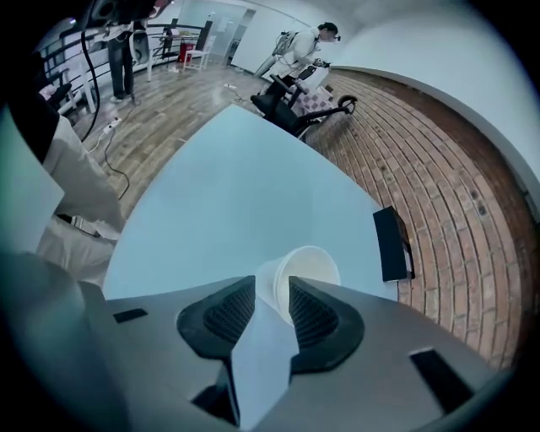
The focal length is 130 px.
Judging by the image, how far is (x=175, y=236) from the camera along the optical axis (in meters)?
0.143

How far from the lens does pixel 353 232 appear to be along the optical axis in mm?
319

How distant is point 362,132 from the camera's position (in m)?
0.826

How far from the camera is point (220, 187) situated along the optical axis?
19.5 cm

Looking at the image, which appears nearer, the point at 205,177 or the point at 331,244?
the point at 205,177

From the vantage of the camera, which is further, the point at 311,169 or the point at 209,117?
the point at 209,117

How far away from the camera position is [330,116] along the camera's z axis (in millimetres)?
1400

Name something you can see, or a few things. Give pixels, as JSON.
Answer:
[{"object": "cup", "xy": [302, 272]}]

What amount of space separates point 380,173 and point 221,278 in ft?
3.050

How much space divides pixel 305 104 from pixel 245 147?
1.743 meters

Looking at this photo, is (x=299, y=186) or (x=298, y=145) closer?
(x=299, y=186)

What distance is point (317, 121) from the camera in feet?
3.441

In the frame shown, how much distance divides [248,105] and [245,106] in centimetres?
10.2

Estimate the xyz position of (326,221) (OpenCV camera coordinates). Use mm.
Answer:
(125, 16, 280)

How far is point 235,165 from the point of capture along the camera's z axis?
22.2 centimetres

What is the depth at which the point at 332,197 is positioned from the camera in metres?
0.325

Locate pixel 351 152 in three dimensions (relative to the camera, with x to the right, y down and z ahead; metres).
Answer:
(0.662, -0.520, 0.898)

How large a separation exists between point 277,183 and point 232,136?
0.145 metres
